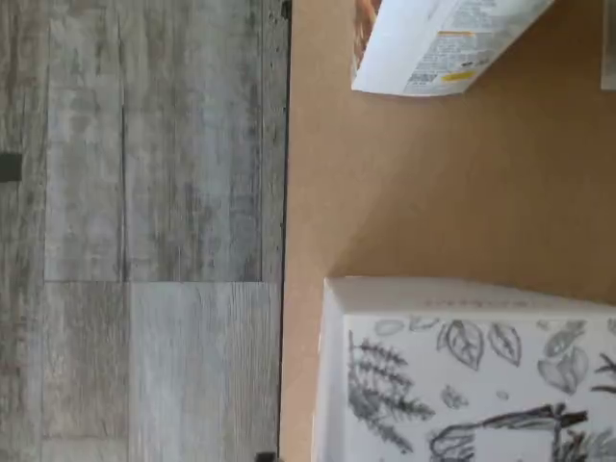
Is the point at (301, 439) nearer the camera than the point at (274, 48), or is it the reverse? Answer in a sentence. Checking the point at (301, 439) against the point at (274, 48), the one with less depth is the point at (301, 439).
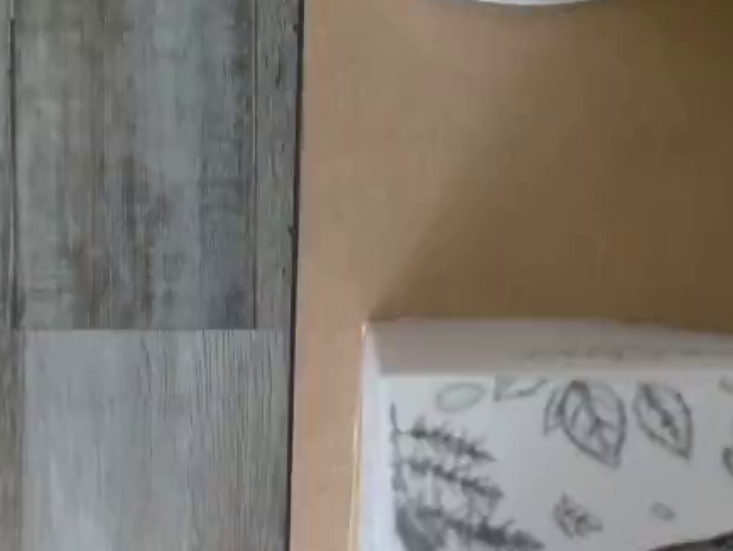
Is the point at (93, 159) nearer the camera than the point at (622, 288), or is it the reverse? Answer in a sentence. Checking the point at (93, 159) against the point at (622, 288), the one with less depth is the point at (622, 288).
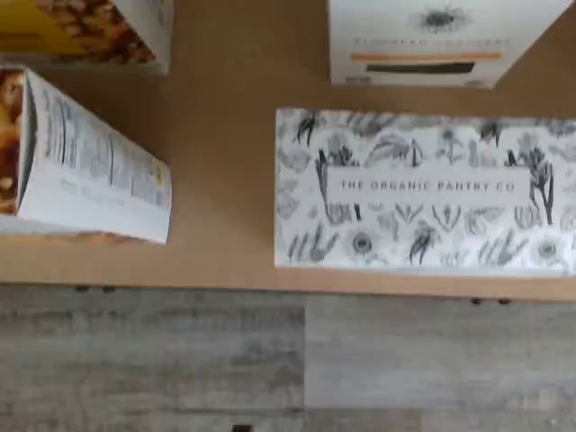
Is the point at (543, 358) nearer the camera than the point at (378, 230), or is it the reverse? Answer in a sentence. Checking the point at (543, 358) against the point at (378, 230), the one with less depth is the point at (378, 230).
